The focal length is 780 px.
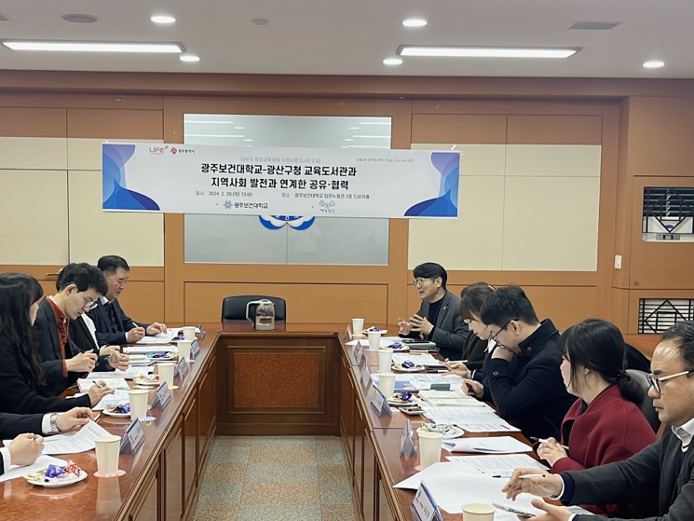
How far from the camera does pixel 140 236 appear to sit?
6.79 m

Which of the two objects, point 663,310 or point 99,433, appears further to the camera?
point 663,310

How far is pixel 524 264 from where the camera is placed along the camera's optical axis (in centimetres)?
718

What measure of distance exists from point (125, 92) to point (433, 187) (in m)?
2.82

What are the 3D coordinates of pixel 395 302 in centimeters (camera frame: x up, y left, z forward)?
(-38, -43, 703)

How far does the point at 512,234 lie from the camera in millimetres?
7153

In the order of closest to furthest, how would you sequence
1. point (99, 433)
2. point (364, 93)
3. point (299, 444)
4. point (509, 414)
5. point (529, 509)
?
point (529, 509) < point (99, 433) < point (509, 414) < point (299, 444) < point (364, 93)

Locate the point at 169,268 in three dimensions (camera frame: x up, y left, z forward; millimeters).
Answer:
(-74, 1589, 6834)

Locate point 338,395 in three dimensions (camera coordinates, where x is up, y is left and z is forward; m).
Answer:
(-0.93, 0.06, 5.32)

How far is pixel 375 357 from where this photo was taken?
4445mm

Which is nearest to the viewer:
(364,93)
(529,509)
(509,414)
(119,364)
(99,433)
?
(529,509)

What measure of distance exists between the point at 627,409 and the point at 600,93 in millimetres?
5166

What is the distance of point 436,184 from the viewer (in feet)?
23.0

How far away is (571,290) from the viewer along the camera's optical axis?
285 inches

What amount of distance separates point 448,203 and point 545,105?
1.20 m

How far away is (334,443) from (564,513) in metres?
3.59

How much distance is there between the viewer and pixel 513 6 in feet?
15.1

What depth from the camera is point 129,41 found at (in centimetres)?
542

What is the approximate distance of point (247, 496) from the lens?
4.14 meters

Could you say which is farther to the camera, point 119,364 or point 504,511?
point 119,364

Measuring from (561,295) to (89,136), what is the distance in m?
4.44

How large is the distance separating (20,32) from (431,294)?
129 inches

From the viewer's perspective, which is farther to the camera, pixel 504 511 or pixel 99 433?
pixel 99 433
